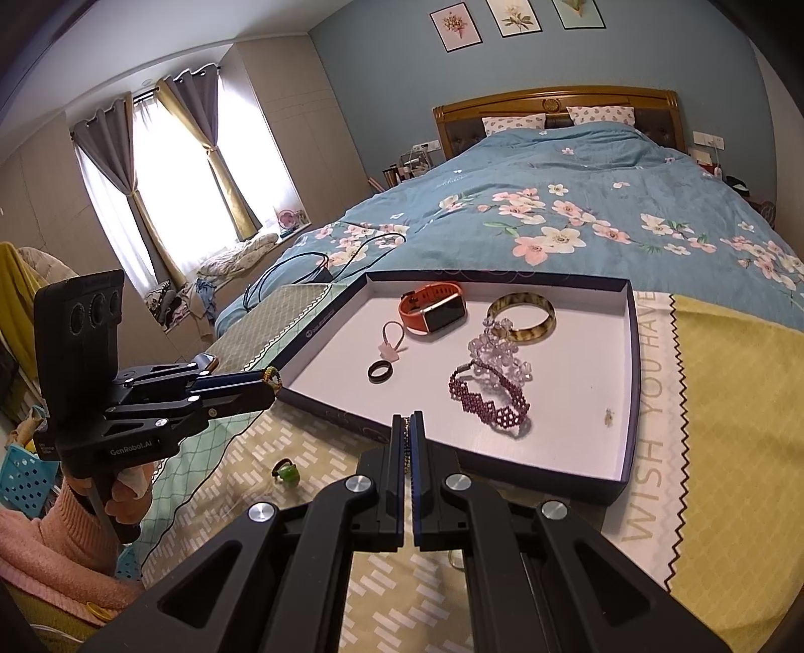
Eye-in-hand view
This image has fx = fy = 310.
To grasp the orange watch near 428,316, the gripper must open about 2.4 inches.
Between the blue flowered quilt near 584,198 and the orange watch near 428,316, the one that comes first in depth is the orange watch.
